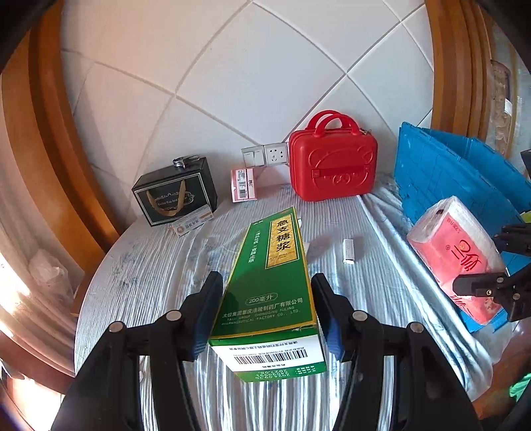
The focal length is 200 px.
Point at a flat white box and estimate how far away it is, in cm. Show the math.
Pixel: (192, 222)
Edge pixels: (173, 231), (211, 210)
Apparent size = √((211 - 173)² + (231 - 210)²) = 43 px
Actual size ≈ 14.6 cm
Distance = focal length · actual size / apparent size = 200 · 14.6 / 43 = 67.9 cm
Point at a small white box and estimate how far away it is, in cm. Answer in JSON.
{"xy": [348, 251], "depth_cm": 49.5}
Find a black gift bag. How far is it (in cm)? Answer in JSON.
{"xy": [176, 196], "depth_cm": 64.4}
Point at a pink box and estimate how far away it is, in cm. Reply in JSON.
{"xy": [244, 184], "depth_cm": 70.0}
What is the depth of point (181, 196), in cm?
63.6
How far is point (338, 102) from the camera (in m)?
0.606
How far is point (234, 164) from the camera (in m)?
0.725
